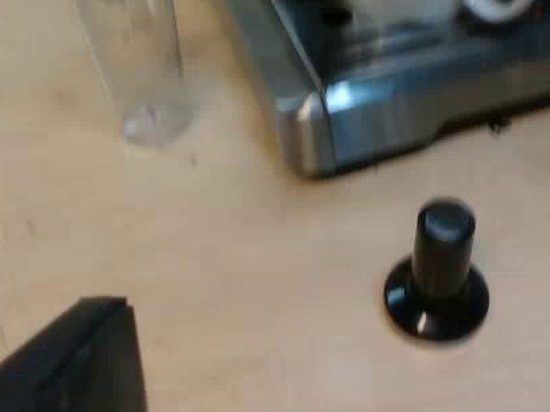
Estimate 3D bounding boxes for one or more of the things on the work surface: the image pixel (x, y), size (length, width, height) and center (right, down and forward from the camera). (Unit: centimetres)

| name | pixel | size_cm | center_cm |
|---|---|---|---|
| black coffee tamper | [436, 294] | [4.7, 3.3, 6.9] | [7.3, 3.0, 35.7] |

